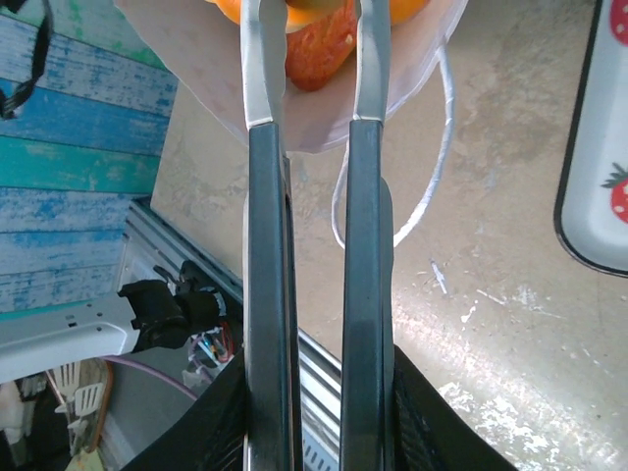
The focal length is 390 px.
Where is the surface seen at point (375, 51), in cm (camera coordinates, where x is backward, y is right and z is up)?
(-8.8, 1.4, 4.2)

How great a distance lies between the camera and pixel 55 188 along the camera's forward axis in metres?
0.646

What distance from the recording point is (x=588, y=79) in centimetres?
29.2

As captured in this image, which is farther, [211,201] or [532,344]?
[211,201]

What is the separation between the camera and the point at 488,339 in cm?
35.5

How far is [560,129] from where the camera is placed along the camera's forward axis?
31.6 centimetres

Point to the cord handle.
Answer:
(449, 118)

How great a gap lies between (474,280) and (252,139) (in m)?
0.325

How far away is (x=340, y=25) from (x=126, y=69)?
508 mm

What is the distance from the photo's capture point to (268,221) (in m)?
0.084

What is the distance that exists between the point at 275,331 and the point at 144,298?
45.4 cm

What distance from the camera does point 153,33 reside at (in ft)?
0.768

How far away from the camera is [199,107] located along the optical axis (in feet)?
2.024

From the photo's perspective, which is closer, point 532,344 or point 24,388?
point 532,344

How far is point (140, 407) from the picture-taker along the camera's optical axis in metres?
0.753

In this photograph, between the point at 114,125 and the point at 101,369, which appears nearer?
the point at 114,125

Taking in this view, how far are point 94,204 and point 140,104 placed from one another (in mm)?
204

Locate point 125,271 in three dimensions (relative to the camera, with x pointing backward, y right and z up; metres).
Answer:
(-0.782, -0.386, -0.078)
